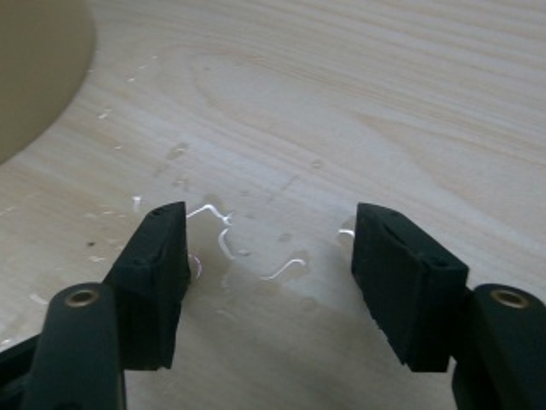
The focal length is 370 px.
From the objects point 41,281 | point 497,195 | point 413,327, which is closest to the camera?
point 413,327

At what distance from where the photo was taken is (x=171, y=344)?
0.242 ft

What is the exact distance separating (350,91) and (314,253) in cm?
6.7

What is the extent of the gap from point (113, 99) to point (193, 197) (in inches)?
2.12

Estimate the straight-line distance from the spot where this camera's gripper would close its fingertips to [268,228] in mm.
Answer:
5

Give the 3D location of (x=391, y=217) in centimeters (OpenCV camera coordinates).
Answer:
(2.7, 0.3, 8.7)

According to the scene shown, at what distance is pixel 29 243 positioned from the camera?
0.359ft

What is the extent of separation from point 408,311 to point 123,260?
2.14 inches

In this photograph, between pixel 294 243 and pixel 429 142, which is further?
pixel 429 142

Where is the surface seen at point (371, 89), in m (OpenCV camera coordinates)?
(0.037, -0.044, 0.146)

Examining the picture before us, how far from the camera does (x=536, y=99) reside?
148 mm

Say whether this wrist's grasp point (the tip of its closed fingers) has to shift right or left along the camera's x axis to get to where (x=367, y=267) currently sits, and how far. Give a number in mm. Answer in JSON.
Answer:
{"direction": "right", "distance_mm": 24}

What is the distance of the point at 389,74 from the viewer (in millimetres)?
150

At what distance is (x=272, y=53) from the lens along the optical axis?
0.151 meters

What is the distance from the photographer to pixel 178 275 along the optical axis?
8.2 cm

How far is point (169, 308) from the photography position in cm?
7.3

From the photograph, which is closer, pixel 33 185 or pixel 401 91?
pixel 33 185

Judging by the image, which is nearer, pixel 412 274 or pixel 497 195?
pixel 412 274

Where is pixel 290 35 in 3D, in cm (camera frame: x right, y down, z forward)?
(0.7, -7.1, 15.7)

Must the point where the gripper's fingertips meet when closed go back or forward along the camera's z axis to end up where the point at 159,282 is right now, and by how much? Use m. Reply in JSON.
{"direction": "back", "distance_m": 0.047}

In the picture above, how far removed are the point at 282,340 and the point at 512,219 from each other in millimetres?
83

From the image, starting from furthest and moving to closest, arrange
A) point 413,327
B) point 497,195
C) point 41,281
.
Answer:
point 497,195 → point 41,281 → point 413,327

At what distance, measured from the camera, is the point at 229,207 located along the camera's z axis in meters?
0.120

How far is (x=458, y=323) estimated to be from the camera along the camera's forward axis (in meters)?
0.071

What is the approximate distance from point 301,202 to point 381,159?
0.108 feet

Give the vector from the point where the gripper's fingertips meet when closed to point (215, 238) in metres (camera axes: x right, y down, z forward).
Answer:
(-0.016, 0.004, 0.002)

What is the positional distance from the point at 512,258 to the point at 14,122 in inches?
6.75
